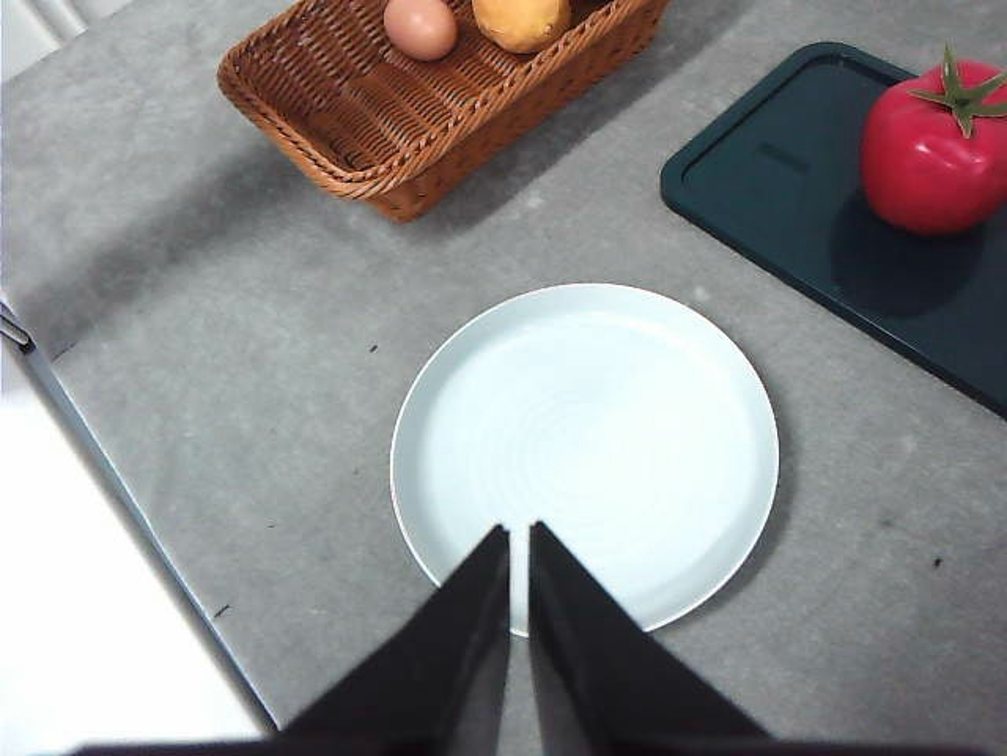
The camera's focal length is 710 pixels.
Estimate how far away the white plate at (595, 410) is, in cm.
34.1
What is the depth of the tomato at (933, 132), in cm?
34.0
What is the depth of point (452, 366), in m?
0.38
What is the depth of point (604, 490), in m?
0.34
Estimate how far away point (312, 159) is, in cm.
41.7
